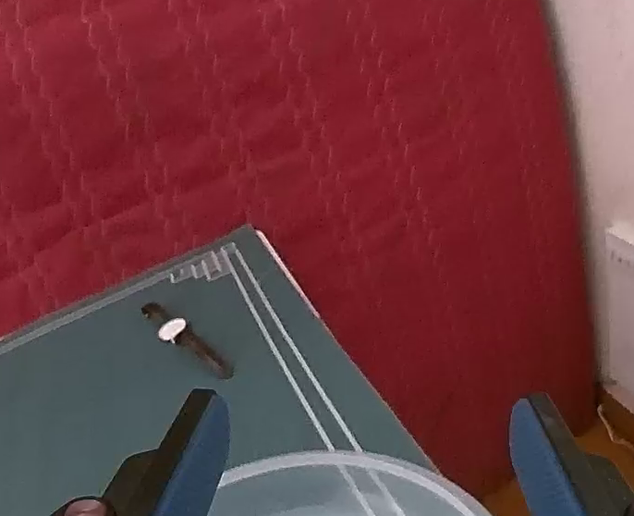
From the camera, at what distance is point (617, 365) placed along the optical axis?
928mm

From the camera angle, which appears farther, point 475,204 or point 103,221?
point 475,204

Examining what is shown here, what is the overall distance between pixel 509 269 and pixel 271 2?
528 mm

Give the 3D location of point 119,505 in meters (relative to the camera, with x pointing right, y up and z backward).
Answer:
(-0.030, -0.036, -0.075)

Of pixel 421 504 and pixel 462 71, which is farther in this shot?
pixel 462 71

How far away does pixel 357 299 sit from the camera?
2.563 ft

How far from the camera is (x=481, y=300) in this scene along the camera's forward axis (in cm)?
84.9

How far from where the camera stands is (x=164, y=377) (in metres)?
0.471

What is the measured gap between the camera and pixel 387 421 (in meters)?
0.349

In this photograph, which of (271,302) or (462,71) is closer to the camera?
(271,302)

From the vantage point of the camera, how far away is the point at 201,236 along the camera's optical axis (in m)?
0.691

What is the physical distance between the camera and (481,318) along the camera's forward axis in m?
0.861

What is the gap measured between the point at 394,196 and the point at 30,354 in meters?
0.494

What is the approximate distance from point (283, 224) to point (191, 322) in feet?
0.722

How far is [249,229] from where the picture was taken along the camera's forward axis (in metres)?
0.683

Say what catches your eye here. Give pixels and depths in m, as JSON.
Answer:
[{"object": "wristwatch", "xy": [185, 337], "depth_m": 0.497}]

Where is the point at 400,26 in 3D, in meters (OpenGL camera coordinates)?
(0.102, 0.291, -0.670)

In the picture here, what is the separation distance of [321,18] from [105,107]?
274mm
